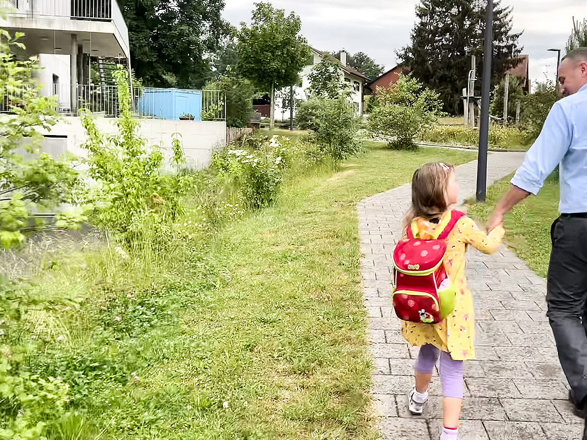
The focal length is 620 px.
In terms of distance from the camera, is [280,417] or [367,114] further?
[367,114]

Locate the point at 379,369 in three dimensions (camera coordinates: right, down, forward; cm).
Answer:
(59, 101, 425)

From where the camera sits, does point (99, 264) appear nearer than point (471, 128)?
Yes

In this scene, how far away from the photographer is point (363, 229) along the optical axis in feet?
30.8

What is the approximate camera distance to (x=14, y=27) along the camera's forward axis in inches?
767

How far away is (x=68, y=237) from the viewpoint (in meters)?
9.43

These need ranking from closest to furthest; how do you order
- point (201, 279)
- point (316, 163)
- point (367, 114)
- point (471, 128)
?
point (201, 279)
point (316, 163)
point (367, 114)
point (471, 128)

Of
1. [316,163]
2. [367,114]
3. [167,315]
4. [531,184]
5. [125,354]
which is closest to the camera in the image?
[531,184]

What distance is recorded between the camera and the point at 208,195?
11417 mm

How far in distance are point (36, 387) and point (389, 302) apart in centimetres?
361

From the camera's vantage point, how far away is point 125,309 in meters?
5.62

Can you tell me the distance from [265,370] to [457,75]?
46476mm

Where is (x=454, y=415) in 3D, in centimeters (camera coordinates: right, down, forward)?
(80, 97, 313)

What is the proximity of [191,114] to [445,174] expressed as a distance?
65.4ft

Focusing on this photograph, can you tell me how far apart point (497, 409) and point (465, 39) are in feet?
156

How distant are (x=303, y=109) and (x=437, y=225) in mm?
30189

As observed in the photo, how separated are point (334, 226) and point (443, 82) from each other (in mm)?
41509

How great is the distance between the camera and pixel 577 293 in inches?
128

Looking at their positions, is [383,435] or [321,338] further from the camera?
[321,338]

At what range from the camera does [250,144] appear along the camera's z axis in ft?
74.1

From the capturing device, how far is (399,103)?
2955 centimetres

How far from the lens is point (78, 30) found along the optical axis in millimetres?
20117

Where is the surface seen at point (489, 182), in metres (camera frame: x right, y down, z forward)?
(5.20, -1.01, 16.28)
